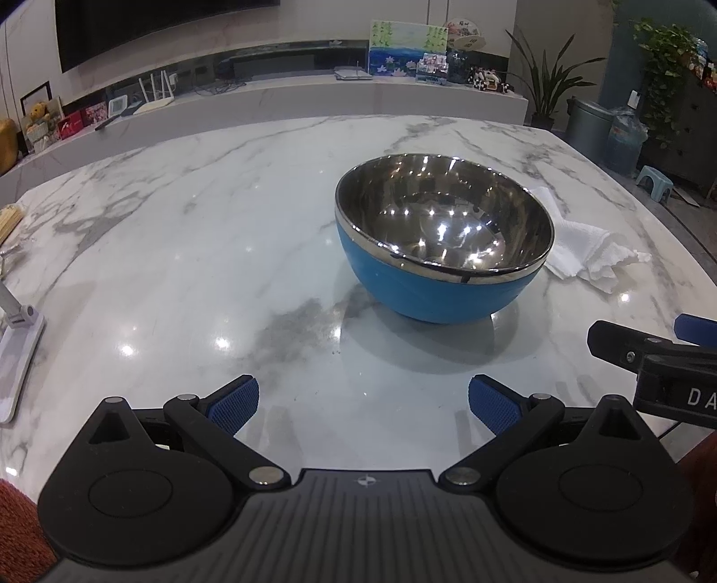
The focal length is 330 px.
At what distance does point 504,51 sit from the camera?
52.93 inches

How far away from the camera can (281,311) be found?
219 millimetres

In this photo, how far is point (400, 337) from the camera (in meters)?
0.21

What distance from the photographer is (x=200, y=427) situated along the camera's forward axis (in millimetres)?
76

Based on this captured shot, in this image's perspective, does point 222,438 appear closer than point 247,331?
Yes

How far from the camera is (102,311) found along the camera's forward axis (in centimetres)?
21.0

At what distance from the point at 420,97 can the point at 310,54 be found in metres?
0.61

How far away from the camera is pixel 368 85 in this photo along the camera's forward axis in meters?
1.25

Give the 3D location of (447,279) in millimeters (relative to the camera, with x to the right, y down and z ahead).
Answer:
(37, -9, 149)

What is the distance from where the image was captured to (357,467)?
0.15 meters

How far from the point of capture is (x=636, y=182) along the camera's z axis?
5.147 feet

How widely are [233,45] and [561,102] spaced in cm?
190.1

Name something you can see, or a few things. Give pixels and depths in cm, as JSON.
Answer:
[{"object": "bowl", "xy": [444, 245], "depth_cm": 21.5}]

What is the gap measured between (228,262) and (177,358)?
94 mm

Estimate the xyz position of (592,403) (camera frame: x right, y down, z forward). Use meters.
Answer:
(0.147, 0.067, 0.173)

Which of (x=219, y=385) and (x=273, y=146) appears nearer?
(x=219, y=385)

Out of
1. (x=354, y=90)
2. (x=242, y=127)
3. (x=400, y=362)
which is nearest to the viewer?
(x=400, y=362)

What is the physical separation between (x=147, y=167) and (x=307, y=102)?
109.5 centimetres
